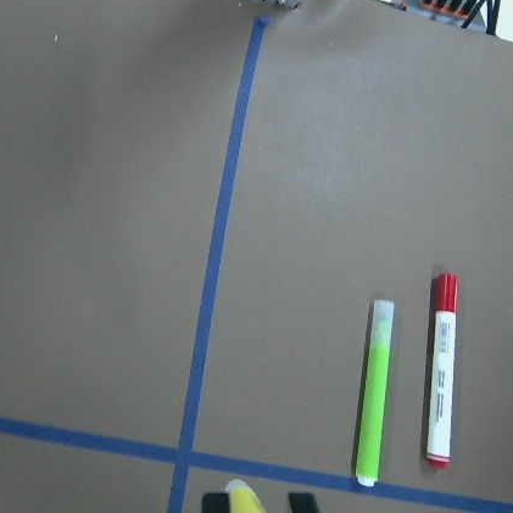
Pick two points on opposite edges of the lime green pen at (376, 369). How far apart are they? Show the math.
Physical size ≈ 13.7 cm
Edge pixels: (365, 485), (384, 299)
Apparent size = √((384 − 365)² + (485 − 299)²) = 187 px
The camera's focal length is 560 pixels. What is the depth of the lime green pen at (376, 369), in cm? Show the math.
Depth = focal length × physical size ÷ apparent size = 560 × 13.7 ÷ 187 = 41.0 cm
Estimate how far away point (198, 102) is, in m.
0.468
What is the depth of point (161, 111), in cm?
46.2
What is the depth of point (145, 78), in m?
0.466
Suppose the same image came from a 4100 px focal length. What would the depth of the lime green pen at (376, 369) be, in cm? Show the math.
Depth = focal length × physical size ÷ apparent size = 4100 × 13.7 ÷ 187 = 300.4 cm
